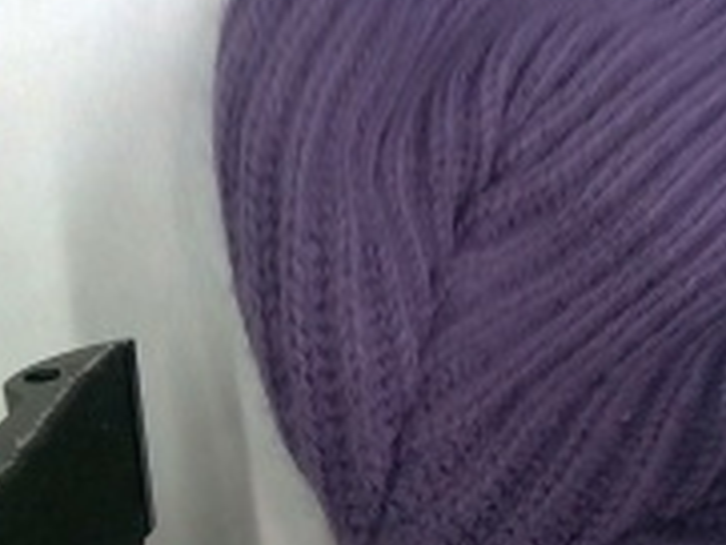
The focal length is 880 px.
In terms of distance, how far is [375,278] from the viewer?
120 mm

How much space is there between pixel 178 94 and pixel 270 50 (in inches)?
1.12

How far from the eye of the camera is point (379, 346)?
0.405 ft

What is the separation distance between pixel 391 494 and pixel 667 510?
0.126 ft

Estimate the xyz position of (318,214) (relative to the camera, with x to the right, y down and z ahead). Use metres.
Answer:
(-0.006, -0.007, 0.115)

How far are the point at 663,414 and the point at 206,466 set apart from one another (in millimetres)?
67

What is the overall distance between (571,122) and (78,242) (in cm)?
7.8

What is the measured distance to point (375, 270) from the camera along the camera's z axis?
121 mm

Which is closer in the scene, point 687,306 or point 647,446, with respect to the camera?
point 647,446

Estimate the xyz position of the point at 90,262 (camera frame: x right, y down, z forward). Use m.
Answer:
(-0.042, -0.001, 0.137)

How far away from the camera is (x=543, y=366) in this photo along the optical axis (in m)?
0.126

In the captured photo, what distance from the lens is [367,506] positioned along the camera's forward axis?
12.2 centimetres

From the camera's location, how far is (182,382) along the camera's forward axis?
5.25 inches

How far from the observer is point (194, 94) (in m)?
0.146

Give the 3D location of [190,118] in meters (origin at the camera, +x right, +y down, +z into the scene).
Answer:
(-0.028, -0.025, 0.145)

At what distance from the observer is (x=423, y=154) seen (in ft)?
0.437

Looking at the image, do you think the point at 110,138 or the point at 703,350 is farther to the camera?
the point at 110,138

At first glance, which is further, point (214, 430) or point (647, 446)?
point (214, 430)

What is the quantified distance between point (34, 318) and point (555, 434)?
0.080 meters

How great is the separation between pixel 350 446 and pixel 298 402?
1.0 cm

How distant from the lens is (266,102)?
0.124 metres
